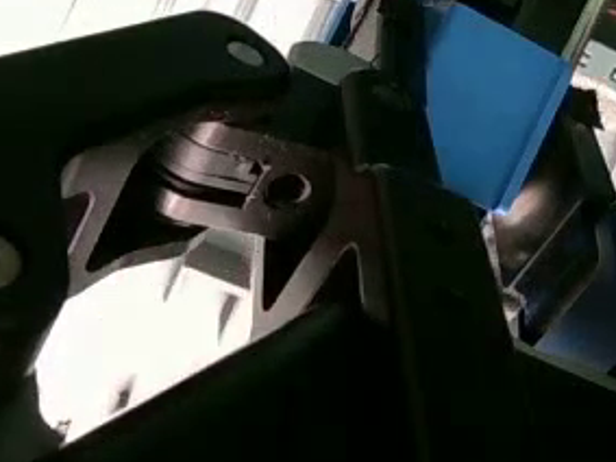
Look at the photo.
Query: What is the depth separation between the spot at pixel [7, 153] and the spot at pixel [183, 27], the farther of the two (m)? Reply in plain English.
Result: My estimate is 0.027 metres.
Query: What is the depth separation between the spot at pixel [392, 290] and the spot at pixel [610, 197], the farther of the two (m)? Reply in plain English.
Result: My estimate is 0.043 metres.
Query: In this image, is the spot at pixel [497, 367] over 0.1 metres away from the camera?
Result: nope
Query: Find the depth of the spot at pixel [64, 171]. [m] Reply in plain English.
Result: Maybe 0.084 metres.
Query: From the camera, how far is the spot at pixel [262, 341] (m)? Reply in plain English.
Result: 0.082 metres from the camera.
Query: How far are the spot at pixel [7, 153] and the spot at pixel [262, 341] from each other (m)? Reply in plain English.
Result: ~0.029 metres
